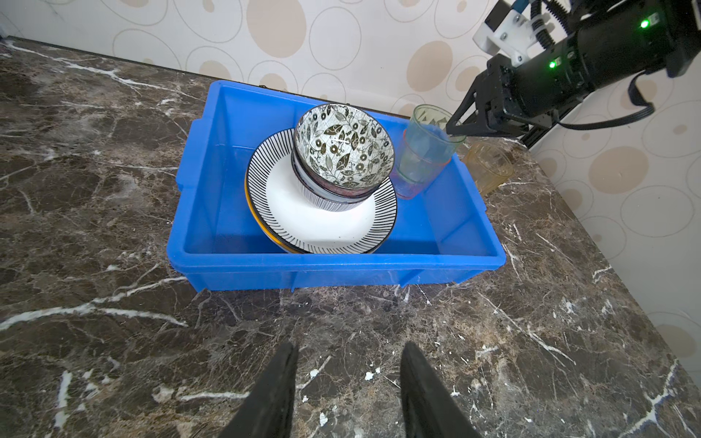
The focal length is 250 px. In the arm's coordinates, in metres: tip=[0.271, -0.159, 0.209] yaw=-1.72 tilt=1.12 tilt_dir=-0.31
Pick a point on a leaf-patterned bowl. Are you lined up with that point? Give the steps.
Leaf-patterned bowl: pixel (343, 146)
Where the gripper would land, going straight down: (283, 394)
Error right in the image ≈ 0.031 m
Error up in the image ≈ 0.256 m
Image right, in the arm's axes = (cos(yaw), sin(yaw)) = (cos(-1.72), sin(-1.72)) = (-0.149, -0.989)
Image up, in the arm's axes = (-sin(yaw), cos(yaw)) = (0.989, -0.149)
Move = error right × image right + error up × image up = 0.031 × (-0.149, -0.989) + 0.256 × (0.989, -0.149) = (0.249, -0.069) m
New position = tip + move = (0.271, -0.159) + (0.249, -0.069) = (0.520, -0.228) m
Length of the move = √(0.249² + (-0.069)²) = 0.258 m
Lined up (within 0.02 m)? 0.258 ≥ 0.02, so no
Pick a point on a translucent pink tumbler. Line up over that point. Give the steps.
Translucent pink tumbler: pixel (410, 183)
Where the gripper would land, going straight down: (283, 394)
Error right in the image ≈ 0.160 m
Error up in the image ≈ 0.268 m
Image right, in the arm's axes = (cos(yaw), sin(yaw)) = (cos(-1.72), sin(-1.72)) = (-0.149, -0.989)
Image up, in the arm's axes = (-sin(yaw), cos(yaw)) = (0.989, -0.149)
Move = error right × image right + error up × image up = 0.160 × (-0.149, -0.989) + 0.268 × (0.989, -0.149) = (0.241, -0.198) m
New position = tip + move = (0.271, -0.159) + (0.241, -0.198) = (0.512, -0.357) m
Length of the move = √(0.241² + (-0.198)²) = 0.312 m
Lined up already (within 0.02 m)? 0.312 ≥ 0.02, so no
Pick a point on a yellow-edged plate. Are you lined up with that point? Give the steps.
Yellow-edged plate: pixel (258, 214)
Where the gripper would land, going straight down: (283, 394)
Error right in the image ≈ -0.057 m
Error up in the image ≈ 0.150 m
Image right, in the arm's axes = (cos(yaw), sin(yaw)) = (cos(-1.72), sin(-1.72)) = (-0.149, -0.989)
Image up, in the arm's axes = (-sin(yaw), cos(yaw)) = (0.989, -0.149)
Move = error right × image right + error up × image up = -0.057 × (-0.149, -0.989) + 0.150 × (0.989, -0.149) = (0.157, 0.034) m
New position = tip + move = (0.271, -0.159) + (0.157, 0.034) = (0.428, -0.125) m
Length of the move = √(0.157² + 0.034²) = 0.161 m
Lined up (within 0.02 m)? 0.161 ≥ 0.02, so no
